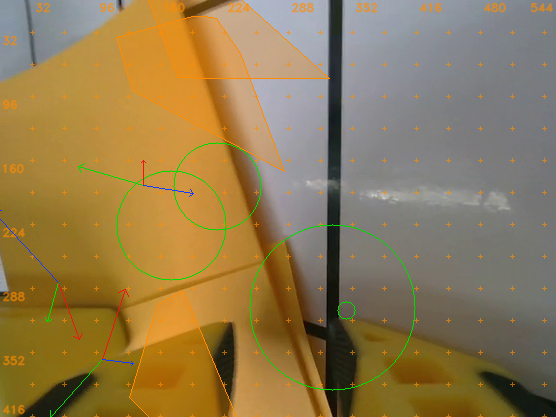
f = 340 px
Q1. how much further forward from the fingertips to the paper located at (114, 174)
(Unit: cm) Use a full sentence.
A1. Only counting the approach direction, the paper located at (114, 174) is forward of the fingertip plane by 5.3 centimeters.

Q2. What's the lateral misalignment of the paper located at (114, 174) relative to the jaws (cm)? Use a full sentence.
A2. The lateral move that lines the hand up with the paper located at (114, 174) is 6.4 centimeters left.

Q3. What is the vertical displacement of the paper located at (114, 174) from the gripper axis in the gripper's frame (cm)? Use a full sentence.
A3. In the eye-in-hand camera, the up/down gap between the gripper's aim and the paper located at (114, 174) is 2.8 centimeters up.

